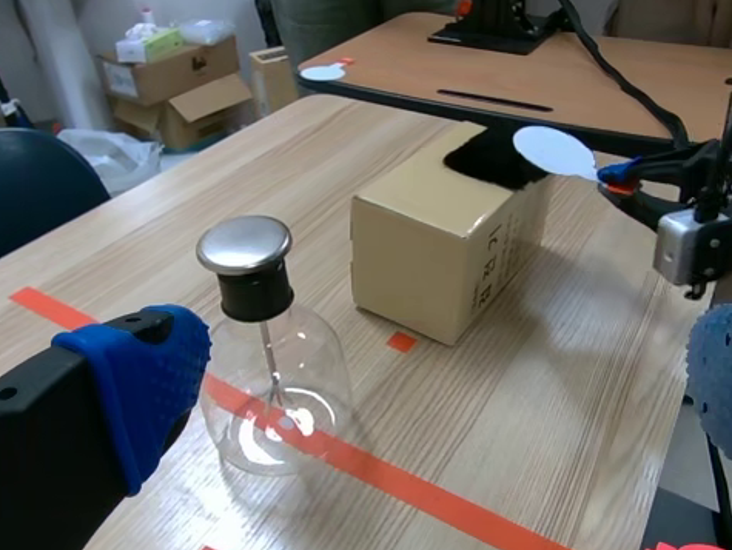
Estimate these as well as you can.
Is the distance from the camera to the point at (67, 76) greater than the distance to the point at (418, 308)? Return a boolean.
True

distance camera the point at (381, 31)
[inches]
I'd estimate 46.0 in.

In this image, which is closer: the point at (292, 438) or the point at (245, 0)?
The point at (292, 438) sits closer.

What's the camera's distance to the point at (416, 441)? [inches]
15.8 in from the camera.

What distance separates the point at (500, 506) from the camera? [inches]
Approximately 14.1 in.

